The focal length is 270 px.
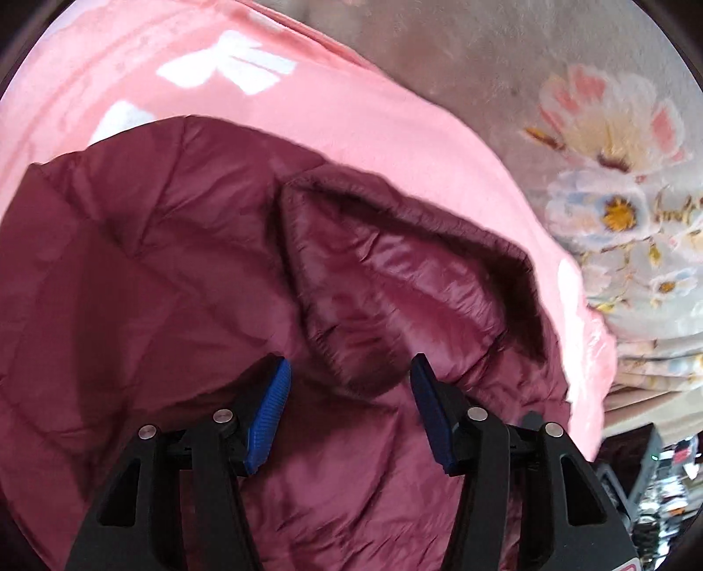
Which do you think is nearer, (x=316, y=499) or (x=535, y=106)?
(x=316, y=499)

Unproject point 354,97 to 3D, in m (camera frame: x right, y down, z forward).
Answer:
(0.001, -0.177, 0.198)

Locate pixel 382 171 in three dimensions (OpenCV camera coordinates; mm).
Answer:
(22, -94, 192)

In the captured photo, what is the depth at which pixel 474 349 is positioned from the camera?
0.194 metres

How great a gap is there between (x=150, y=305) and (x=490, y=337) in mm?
239

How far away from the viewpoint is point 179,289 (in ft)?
0.333

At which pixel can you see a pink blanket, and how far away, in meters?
(246, 101), 0.150 meters

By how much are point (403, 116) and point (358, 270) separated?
18.1 cm

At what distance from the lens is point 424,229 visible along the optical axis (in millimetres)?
155

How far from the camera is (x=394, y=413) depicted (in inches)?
5.53

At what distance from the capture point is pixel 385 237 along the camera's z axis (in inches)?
6.60

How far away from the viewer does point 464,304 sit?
0.199 meters

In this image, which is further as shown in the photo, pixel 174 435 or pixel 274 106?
pixel 274 106

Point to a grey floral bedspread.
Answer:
(615, 185)

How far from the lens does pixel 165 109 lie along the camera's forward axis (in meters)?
0.118

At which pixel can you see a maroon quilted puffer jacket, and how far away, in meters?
[167, 272], 0.099 meters

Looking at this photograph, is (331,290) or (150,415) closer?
(150,415)

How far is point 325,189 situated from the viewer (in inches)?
5.01

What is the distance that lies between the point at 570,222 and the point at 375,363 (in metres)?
0.417

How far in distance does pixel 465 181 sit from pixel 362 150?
115 mm
